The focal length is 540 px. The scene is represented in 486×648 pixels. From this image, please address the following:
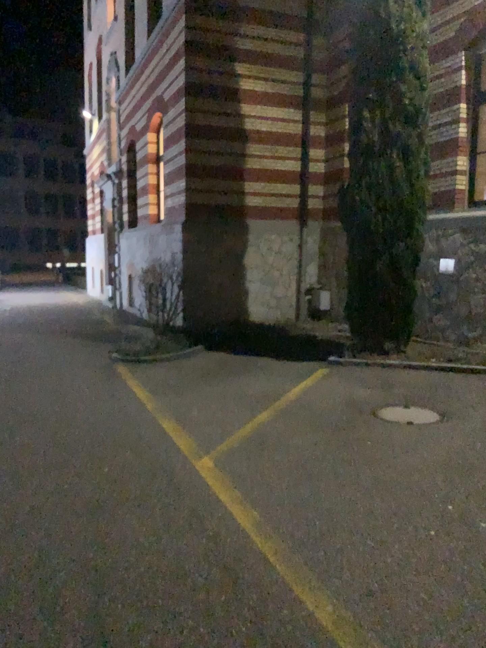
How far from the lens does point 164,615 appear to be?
2395mm

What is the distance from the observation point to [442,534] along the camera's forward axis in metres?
3.01

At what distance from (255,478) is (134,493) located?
84 centimetres

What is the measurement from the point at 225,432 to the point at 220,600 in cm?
233

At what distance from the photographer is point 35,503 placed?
353 centimetres

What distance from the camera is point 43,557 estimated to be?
9.53ft

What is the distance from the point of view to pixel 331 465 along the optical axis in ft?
13.3

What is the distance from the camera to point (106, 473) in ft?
13.2

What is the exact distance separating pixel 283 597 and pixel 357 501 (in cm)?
109

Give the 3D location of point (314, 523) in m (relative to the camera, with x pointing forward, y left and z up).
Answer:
(3.15, -0.42, -1.20)

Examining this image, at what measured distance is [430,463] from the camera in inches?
159

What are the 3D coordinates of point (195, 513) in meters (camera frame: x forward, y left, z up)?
(3.32, 0.29, -1.20)

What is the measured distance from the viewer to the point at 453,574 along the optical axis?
263 centimetres

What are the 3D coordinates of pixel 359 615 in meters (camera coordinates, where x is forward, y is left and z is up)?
(2.35, -0.51, -1.29)

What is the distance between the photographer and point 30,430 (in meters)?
4.91
